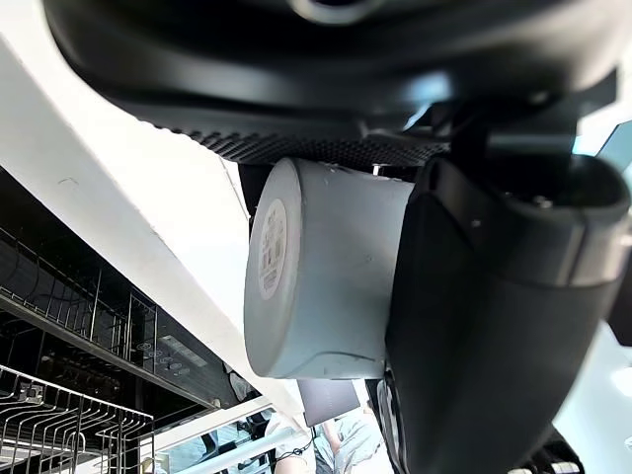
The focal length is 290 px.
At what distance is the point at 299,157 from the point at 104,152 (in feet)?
0.50

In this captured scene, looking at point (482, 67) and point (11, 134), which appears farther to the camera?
point (11, 134)

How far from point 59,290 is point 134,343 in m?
0.12

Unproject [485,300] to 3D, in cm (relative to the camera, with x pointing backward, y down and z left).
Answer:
(-4.7, 0.8, -2.4)

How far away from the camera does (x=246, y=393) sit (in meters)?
0.61

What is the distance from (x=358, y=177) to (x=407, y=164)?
0.049ft

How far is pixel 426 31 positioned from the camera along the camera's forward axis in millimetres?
39

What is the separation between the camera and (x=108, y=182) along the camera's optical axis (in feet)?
0.56

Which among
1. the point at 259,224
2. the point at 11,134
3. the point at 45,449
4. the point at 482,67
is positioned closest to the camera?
the point at 482,67

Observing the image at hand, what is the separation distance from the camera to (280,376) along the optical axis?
0.08 m

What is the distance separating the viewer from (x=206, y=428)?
2.235 feet

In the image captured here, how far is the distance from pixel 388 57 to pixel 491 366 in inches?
2.00

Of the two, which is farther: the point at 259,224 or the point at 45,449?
the point at 45,449

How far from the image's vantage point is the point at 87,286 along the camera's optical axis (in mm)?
267

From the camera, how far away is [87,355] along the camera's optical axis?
344 mm

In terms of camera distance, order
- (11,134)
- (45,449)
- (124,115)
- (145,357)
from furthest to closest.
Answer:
(45,449) > (145,357) > (124,115) > (11,134)

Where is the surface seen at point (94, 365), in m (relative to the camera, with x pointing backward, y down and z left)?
(-0.365, 0.144, 0.292)

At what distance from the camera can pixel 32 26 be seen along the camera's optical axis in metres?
0.14

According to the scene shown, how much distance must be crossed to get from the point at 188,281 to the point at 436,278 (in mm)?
246

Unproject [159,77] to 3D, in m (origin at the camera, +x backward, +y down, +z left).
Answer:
(-0.047, -0.027, 0.027)

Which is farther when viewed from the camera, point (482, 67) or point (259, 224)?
point (259, 224)

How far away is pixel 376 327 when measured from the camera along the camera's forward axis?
0.252 feet
